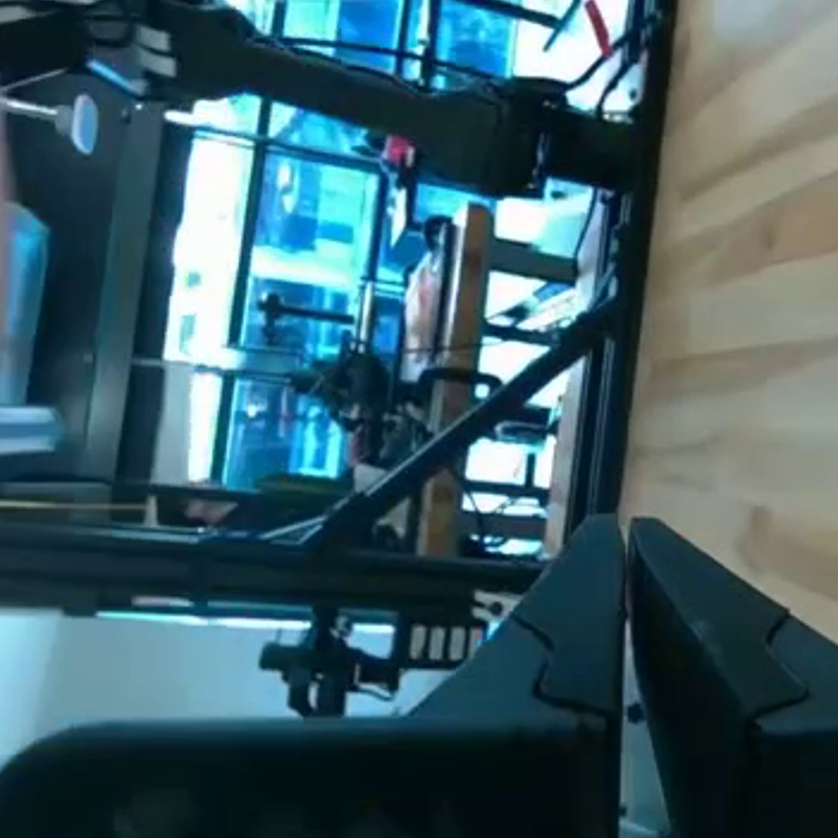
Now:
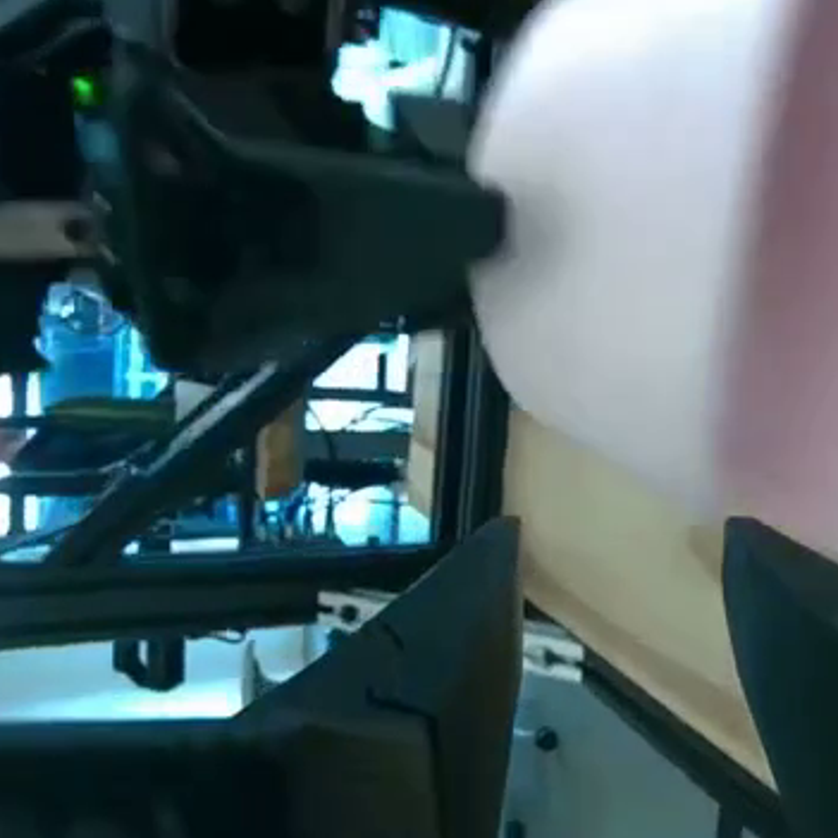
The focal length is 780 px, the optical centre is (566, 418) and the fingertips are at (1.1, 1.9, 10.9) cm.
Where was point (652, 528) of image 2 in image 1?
[717, 537]
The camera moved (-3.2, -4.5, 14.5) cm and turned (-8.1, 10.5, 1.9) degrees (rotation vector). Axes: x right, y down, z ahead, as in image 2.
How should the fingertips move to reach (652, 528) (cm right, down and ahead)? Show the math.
In image 1: (717, 537)
Lens distortion: small
With the camera's turn undone = (717, 537) rotated by (8.1, -10.5, -1.9) degrees = (573, 422)
Disparity in y = 422 - 528 = -106 px
Pixels from centre = 422 - 418 = 4 px
Depth = (focal length * move down - pixels from centre * move ahead) / disparity = (780 * (-4.5) - 4 * 14.5) / (-106) = (-3510 - 58) / (-106) = -3568 / (-106) = 33.7 cm
Right of the camera = (x - centre x) * depth / focal length = (652 - 566) * 33.7 / 780 = 3.7 cm
Down from the camera = (y - centre y) * depth / focal length = (528 - 418) * 33.7 / 780 = 4.8 cm
Offset = (right, down, depth) - fingertips = (3.7, 4.8, 33.7) - (1.1, 1.9, 10.9) = (2.6, 2.9, 22.8) cm
Between the fingers? no
